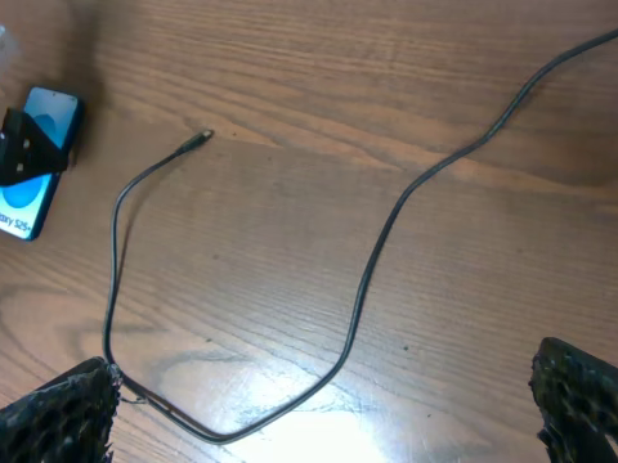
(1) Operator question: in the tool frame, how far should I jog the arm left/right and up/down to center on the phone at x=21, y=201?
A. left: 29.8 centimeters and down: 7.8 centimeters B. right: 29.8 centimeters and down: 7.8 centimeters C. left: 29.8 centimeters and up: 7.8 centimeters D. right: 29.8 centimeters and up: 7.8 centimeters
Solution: A
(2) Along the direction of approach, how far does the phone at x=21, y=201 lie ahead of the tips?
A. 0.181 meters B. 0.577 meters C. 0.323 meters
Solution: C
